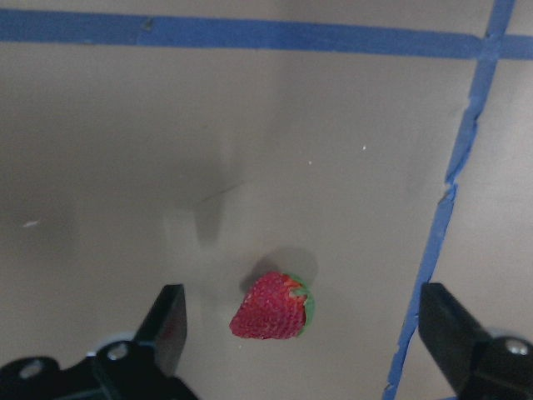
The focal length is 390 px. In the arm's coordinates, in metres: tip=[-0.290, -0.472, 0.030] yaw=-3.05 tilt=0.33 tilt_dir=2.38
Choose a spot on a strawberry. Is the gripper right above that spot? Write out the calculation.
Strawberry: at (274, 306)
Going straight down, the gripper lands at: (284, 252)
Gap right in the picture ≈ -0.010 m
Gap up in the picture ≈ -0.011 m
Picture right, in the arm's axes = (cos(yaw), sin(yaw)) = (cos(-3.05), sin(-3.05)) = (-0.996, -0.091)
Picture up, in the arm's axes = (-sin(yaw), cos(yaw)) = (0.091, -0.996)
Move = gap right · picture right + gap up · picture up = -0.010 · (-0.996, -0.091) + (-0.011) · (0.091, -0.996) = (0.009, 0.012) m
Target = tip + move = (-0.290, -0.472) + (0.009, 0.012) = (-0.281, -0.460) m
Distance to move = √(0.009² + 0.012²) = 0.015 m
Lined up (within 0.02 m)? 0.015 < 0.02, so yes
